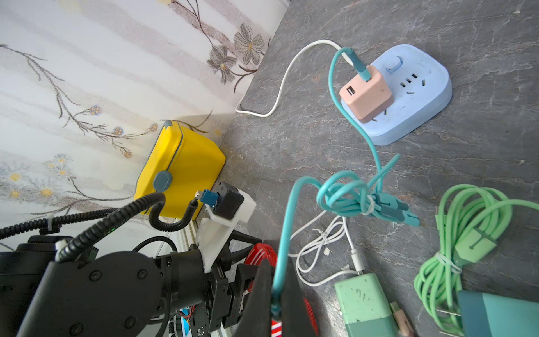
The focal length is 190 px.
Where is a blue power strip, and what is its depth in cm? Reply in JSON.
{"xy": [423, 96], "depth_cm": 19.3}
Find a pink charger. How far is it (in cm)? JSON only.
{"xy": [366, 92], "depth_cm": 19.0}
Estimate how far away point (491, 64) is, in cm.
18.6
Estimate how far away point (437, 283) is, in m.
0.15
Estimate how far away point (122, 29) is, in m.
0.46
